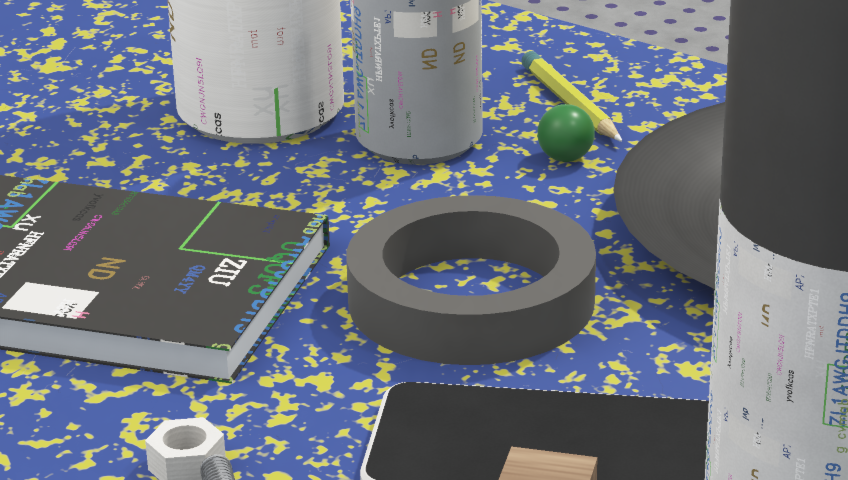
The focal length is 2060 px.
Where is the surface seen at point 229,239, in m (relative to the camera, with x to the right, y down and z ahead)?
(-0.086, 0.000, 0.915)

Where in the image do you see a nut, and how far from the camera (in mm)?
(182, 448), 793 mm

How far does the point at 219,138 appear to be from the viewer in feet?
3.42

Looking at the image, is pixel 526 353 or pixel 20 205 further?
pixel 20 205

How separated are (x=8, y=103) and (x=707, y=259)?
1.315 ft

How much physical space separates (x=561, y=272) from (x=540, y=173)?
0.474 ft

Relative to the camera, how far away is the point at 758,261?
2.008 ft

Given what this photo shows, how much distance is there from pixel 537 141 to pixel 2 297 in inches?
11.63

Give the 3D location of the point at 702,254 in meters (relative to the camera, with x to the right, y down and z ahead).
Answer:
(0.122, 0.006, 0.903)

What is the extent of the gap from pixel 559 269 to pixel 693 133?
16.4cm

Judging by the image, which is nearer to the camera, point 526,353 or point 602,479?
point 602,479

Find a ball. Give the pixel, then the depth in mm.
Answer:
(565, 133), 996 mm

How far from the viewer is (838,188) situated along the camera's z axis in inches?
22.98

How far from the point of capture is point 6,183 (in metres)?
0.97

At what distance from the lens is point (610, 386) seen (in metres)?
0.83

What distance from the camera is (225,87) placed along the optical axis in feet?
3.35

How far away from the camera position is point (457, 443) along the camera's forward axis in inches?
30.84

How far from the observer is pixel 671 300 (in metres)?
0.89

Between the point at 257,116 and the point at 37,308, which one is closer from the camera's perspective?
the point at 37,308
